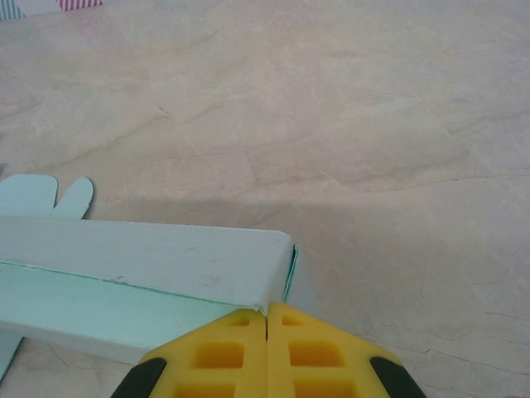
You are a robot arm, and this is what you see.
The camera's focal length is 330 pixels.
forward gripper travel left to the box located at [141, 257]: 1.1 inches.
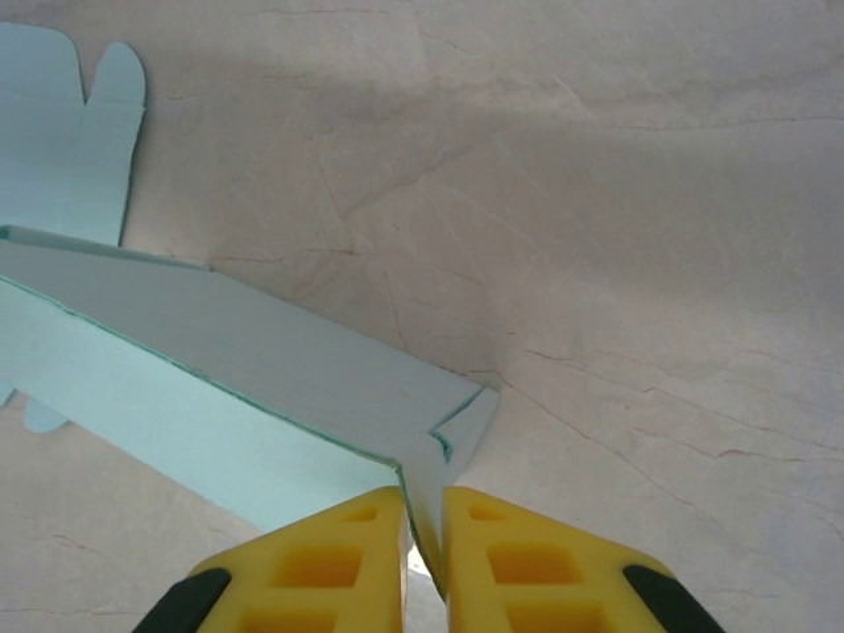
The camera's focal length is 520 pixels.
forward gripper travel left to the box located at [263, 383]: 1.5 inches.
